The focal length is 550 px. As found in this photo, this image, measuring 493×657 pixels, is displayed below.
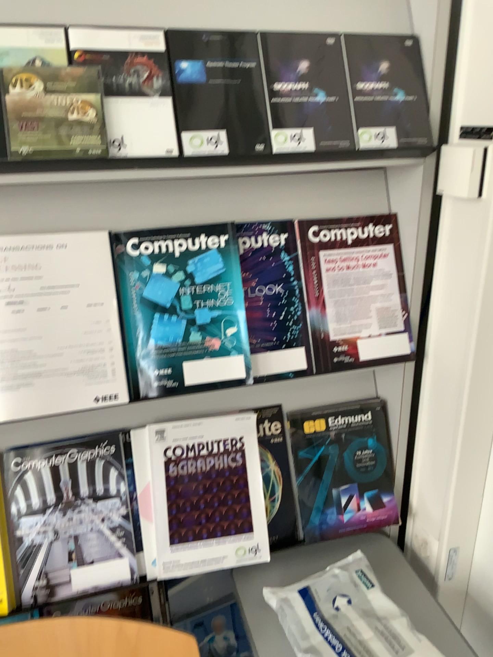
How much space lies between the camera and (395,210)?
101 centimetres

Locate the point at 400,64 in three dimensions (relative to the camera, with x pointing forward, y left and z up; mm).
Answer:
(877, -249, 413)

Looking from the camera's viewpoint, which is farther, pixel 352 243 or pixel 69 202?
pixel 352 243

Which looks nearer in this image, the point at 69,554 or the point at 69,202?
the point at 69,202

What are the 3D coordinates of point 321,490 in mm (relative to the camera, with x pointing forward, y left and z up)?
(1096, -151, -339)

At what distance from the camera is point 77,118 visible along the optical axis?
2.40ft

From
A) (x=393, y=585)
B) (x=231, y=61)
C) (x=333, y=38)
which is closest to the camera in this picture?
(x=231, y=61)

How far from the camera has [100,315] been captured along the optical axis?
86cm

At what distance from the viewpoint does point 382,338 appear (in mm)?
1000

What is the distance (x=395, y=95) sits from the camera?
0.88 meters

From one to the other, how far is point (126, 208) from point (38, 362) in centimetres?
29

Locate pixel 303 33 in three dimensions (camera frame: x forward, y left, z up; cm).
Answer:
(85, -9, 45)

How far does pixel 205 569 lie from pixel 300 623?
0.21m

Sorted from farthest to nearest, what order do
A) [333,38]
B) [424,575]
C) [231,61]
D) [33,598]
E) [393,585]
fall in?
[424,575], [393,585], [33,598], [333,38], [231,61]

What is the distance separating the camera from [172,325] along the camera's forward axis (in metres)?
0.90

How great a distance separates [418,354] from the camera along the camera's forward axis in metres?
1.08

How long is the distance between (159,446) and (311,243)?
465 millimetres

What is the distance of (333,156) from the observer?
0.87m

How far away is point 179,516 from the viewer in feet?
3.33

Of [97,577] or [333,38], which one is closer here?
[333,38]

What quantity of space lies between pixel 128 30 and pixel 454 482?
0.93m

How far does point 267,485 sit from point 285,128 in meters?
0.67

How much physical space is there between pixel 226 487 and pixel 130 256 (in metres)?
0.47
